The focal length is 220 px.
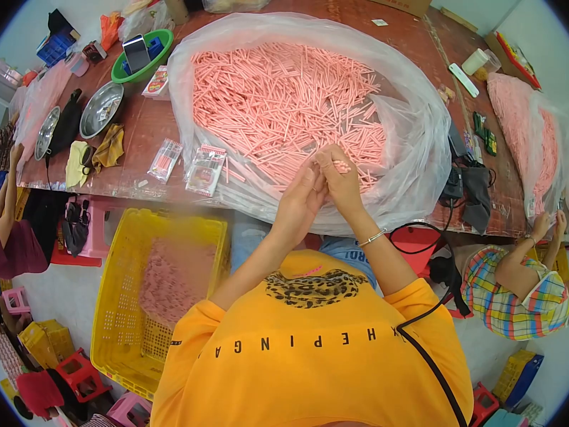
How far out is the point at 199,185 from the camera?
0.45 m

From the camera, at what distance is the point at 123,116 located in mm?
478

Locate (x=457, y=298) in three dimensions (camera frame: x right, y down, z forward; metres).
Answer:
(0.734, 0.360, 0.654)

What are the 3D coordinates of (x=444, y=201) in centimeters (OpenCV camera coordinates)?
(40.3, -3.0, 44.1)

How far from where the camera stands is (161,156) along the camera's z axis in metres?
0.46

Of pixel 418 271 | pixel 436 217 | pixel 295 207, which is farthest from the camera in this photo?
pixel 418 271

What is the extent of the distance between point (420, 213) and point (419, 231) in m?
0.36

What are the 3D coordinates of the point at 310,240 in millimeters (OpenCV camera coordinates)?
(104, 107, 863)

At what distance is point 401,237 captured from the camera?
67.4 cm

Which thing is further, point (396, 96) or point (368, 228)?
point (396, 96)

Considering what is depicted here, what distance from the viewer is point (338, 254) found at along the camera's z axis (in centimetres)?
57.3

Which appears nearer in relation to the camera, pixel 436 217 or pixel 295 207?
pixel 295 207

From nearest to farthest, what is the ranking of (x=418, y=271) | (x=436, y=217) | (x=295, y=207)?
(x=295, y=207), (x=436, y=217), (x=418, y=271)

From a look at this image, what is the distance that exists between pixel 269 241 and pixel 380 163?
0.30 m

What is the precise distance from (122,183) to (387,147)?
66.1cm

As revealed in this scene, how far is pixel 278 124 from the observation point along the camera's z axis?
453 millimetres

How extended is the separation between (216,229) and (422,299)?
551mm

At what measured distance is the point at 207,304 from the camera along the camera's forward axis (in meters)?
0.34

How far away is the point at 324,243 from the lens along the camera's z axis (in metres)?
0.64

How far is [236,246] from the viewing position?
574 mm

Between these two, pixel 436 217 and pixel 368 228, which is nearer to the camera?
pixel 368 228

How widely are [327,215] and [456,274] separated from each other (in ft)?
2.33

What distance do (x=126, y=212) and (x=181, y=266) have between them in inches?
11.50
